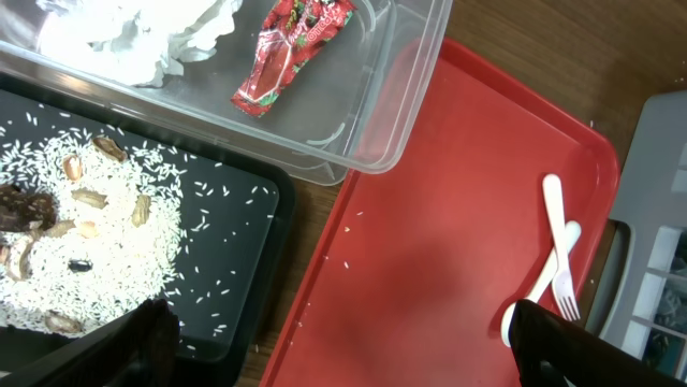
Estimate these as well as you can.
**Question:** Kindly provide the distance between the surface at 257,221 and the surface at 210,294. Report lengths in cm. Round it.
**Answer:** roughly 7cm

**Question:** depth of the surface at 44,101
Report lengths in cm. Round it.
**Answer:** roughly 26cm

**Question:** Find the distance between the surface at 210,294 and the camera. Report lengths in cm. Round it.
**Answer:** roughly 29cm

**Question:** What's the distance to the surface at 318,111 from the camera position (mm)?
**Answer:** roughly 310mm

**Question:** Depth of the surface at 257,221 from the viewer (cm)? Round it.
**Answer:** roughly 30cm

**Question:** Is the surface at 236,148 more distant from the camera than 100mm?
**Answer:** yes

